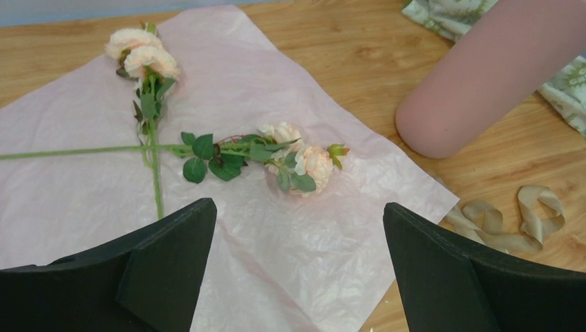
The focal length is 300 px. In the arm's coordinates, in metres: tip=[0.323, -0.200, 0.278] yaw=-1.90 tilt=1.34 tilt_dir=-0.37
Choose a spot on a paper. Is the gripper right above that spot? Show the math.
Paper: at (300, 276)
Going straight down, the gripper lands at: (267, 272)
Gap right in the picture ~ 0.042 m
Gap up in the picture ~ -0.003 m
Picture right, in the arm's axes = (cos(yaw), sin(yaw)) = (cos(-1.90), sin(-1.90)) = (-0.323, -0.946)
Picture up, in the arm's axes = (-sin(yaw), cos(yaw)) = (0.946, -0.323)
Move = gap right * picture right + gap up * picture up = 0.042 * (-0.323, -0.946) + (-0.003) * (0.946, -0.323) = (-0.016, -0.039) m
Goal = tip + move = (0.323, -0.200) + (-0.016, -0.039) = (0.307, -0.239) m
Length of the move = sqrt((-0.016)**2 + (-0.039)**2) = 0.042 m
Lined up (within 0.02 m)? 0.042 >= 0.02, so no
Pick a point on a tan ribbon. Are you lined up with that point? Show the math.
Tan ribbon: at (475, 220)
Going straight down, the gripper lands at: (267, 272)
Gap right in the picture ~ 0.314 m
Gap up in the picture ~ 0.085 m
Picture right, in the arm's axes = (cos(yaw), sin(yaw)) = (cos(-1.90), sin(-1.90)) = (-0.323, -0.946)
Picture up, in the arm's axes = (-sin(yaw), cos(yaw)) = (0.946, -0.323)
Move = gap right * picture right + gap up * picture up = 0.314 * (-0.323, -0.946) + 0.085 * (0.946, -0.323) = (-0.021, -0.324) m
Goal = tip + move = (0.323, -0.200) + (-0.021, -0.324) = (0.302, -0.524) m
Length of the move = sqrt((-0.021)**2 + (-0.324)**2) = 0.325 m
Lined up (within 0.02 m)? 0.325 >= 0.02, so no
